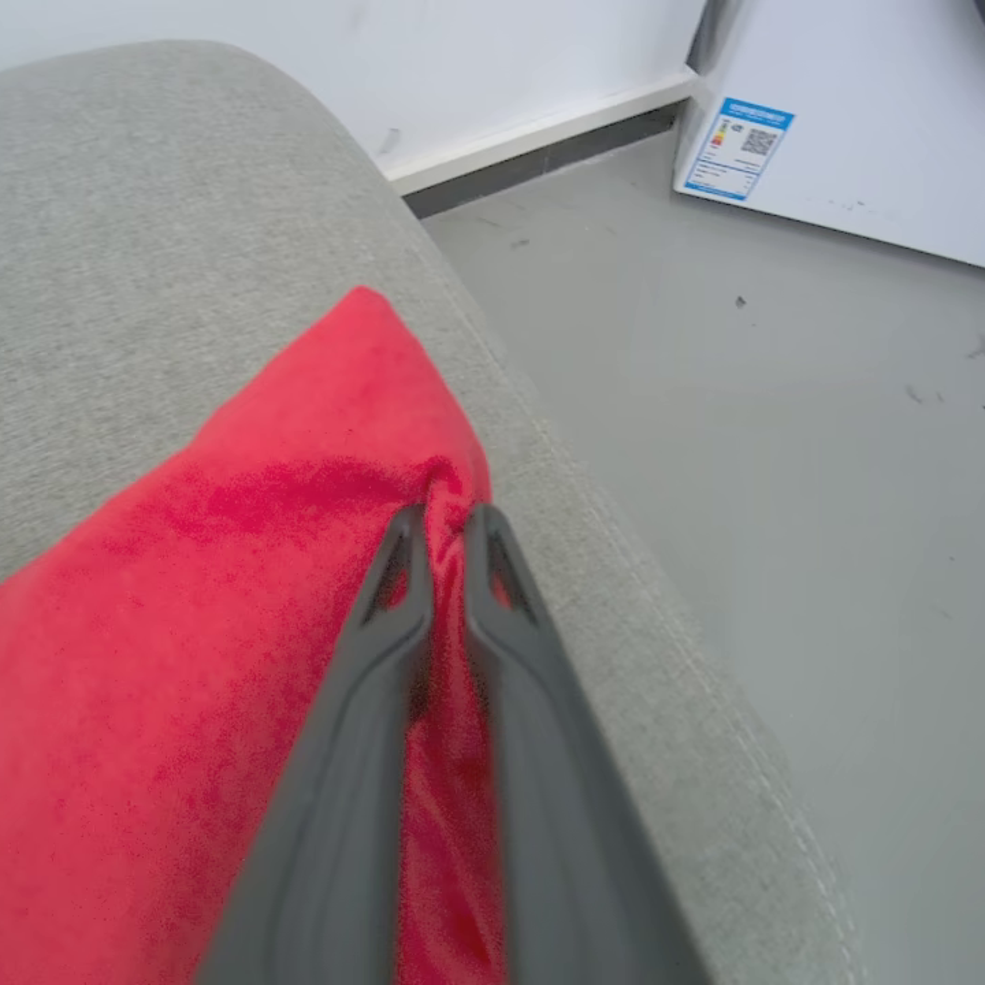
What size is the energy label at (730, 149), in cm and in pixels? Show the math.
Real size: about 7.7 cm
Endpoints: (706, 137), (766, 167)
Size in the image = sqrt((766 - 706)^2 + (167 - 137)^2) = 67 px
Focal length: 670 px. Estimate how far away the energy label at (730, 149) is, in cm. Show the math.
Distance from the camera = focal length * real size / size in the image = 670 * 7.7 / 67 = 77.0 cm
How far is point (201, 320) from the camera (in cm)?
23.8
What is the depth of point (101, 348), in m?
0.227
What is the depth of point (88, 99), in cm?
30.0
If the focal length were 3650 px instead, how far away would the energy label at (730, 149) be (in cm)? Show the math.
Distance from the camera = focal length * real size / size in the image = 3650 * 7.7 / 67 = 419.5 cm
